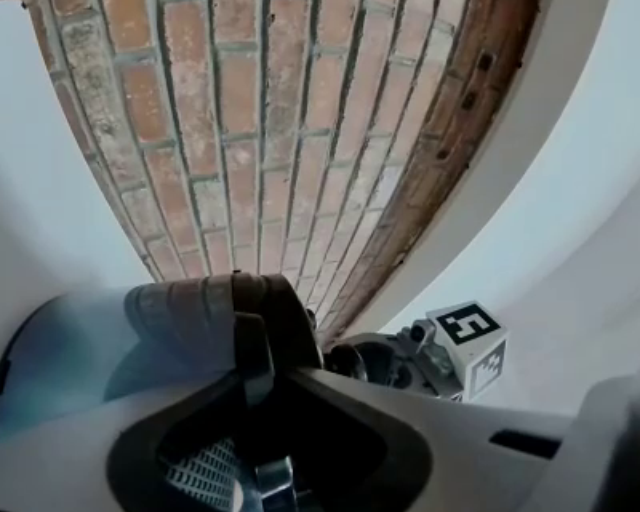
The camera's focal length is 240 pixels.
From the camera, how far is the point at <327, 111>?
(1) 32.1 cm
(2) 15.2 cm
1
The point at <188, 202> and the point at <287, 194>: distance?
(1) 48.4 cm
(2) 17.2 cm
(3) 28.9 cm
2
The point at <95, 100> from the point at <264, 162>, distance?
(1) 25.1 cm
(2) 40.4 cm
(3) 15.5 cm
(4) 65.1 cm
1
Does the point at <188, 202> appear deeper in the image than the point at <287, 194>?
(1) No
(2) Yes
1
Tell me the distance from the viewpoint to the point at <264, 162>.
(1) 35.1 cm
(2) 17.8 cm
1
